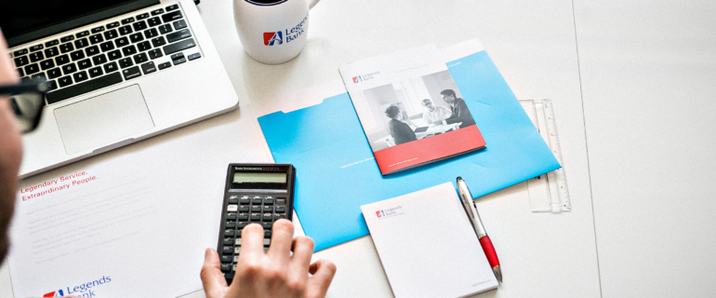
what is distance of the laptop keyboard to the camera Answer: 0.628 meters
how wide the clear plastic ruler is? Answer: 0.047 meters
Give me the width of the black calculator, please. Answer: 0.078 meters
